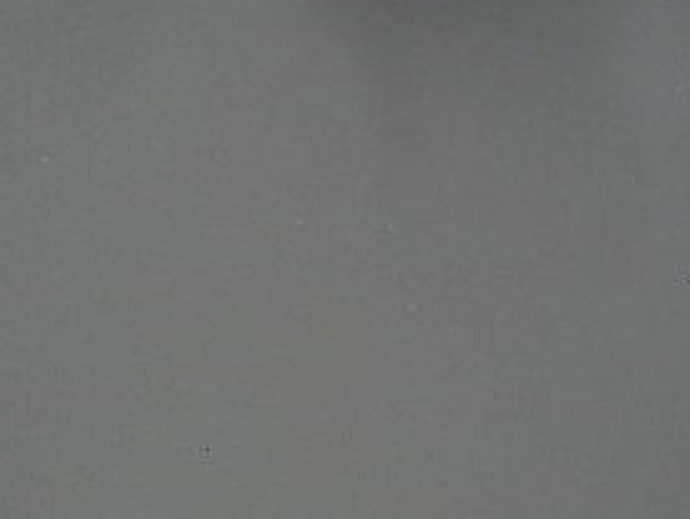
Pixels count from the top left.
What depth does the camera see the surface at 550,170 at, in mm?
383 millimetres.
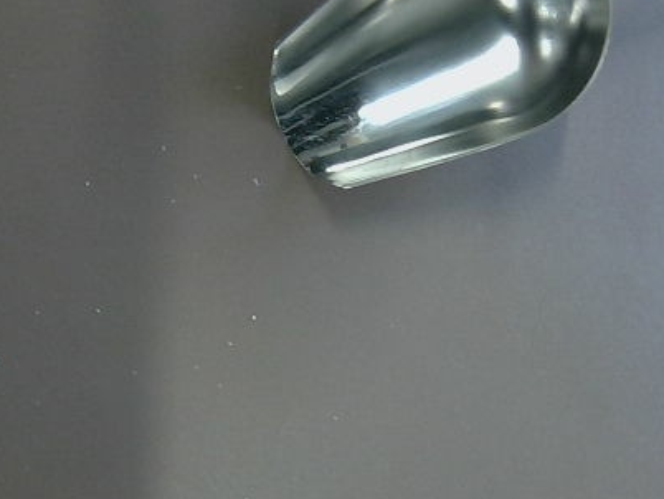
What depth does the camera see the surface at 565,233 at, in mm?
366 millimetres.
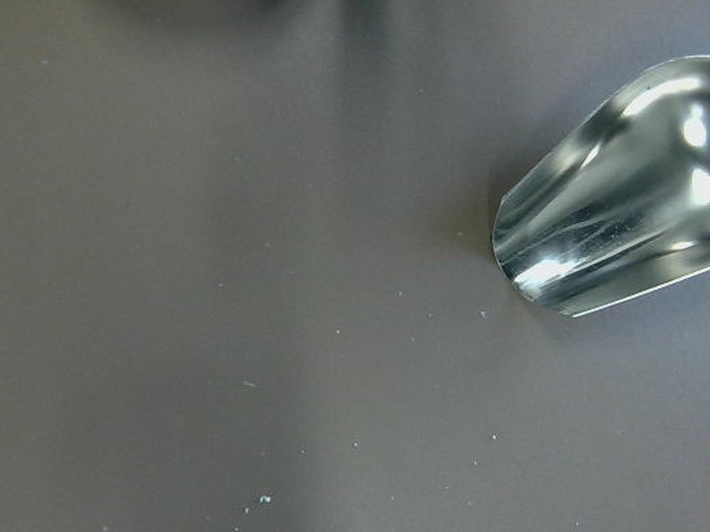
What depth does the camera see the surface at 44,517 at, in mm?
317 millimetres.
